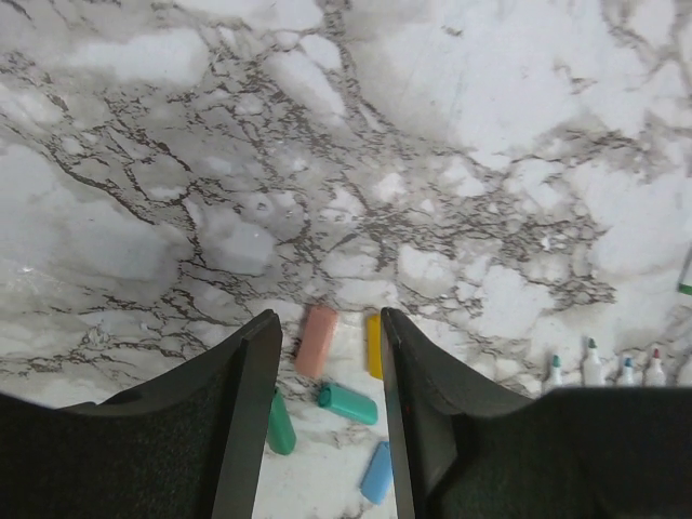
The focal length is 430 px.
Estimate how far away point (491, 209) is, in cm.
21.9
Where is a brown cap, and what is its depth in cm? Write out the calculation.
Location: (320, 324)
Edges: (306, 375), (326, 307)
Size in pixels = sqrt((326 - 306)^2 + (375 - 307)^2) = 71 px
Physical size ≈ 3.1 cm
Distance from the camera = focal length * physical size / size in pixels = 430 * 3.1 / 71 = 18.8 cm
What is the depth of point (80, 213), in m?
0.141
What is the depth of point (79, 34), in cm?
12.8
